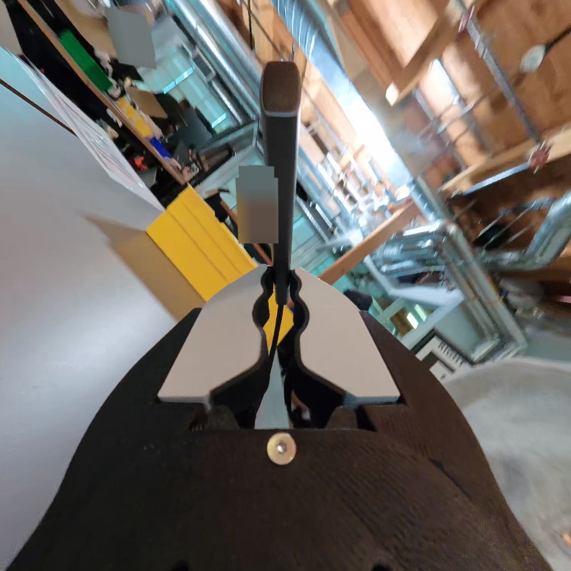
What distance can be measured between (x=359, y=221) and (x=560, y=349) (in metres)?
2.900

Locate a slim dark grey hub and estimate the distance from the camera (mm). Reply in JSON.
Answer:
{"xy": [279, 154], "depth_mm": 66}

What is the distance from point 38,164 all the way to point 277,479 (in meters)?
0.356

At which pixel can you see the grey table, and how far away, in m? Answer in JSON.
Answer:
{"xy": [62, 277], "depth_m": 0.166}

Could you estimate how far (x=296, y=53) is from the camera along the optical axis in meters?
3.932

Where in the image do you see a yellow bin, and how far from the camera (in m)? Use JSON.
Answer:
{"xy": [197, 234], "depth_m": 0.386}

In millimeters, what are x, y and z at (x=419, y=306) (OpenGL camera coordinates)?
(2227, -348, -3974)

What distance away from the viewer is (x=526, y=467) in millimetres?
226

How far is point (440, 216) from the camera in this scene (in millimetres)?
2613

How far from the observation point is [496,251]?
8.067 ft

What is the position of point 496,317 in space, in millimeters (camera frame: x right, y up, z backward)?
(2270, -344, -2581)

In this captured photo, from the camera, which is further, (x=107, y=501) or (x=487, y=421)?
(x=487, y=421)

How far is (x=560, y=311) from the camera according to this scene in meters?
2.648

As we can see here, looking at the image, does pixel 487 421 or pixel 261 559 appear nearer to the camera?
pixel 261 559

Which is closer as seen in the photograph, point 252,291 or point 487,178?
point 252,291

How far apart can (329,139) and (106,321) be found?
216.03 inches

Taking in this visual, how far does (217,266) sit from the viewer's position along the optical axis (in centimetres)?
39.5

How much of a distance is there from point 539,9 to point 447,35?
548 millimetres

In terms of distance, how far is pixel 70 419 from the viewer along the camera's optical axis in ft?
0.364

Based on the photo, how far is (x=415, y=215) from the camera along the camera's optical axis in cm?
307.3
